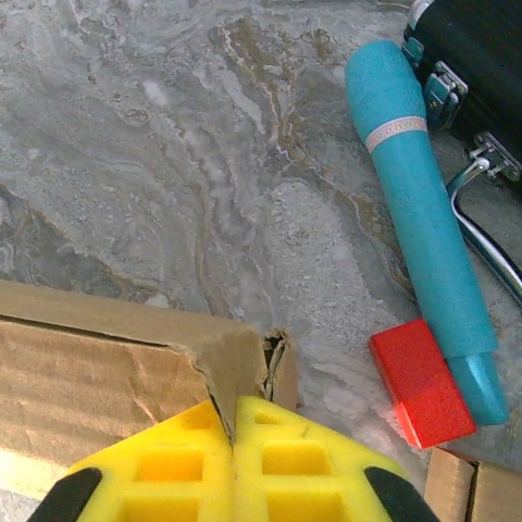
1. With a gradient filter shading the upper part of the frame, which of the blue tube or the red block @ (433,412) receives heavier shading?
the blue tube
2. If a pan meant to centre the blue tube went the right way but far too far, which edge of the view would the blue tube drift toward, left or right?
left
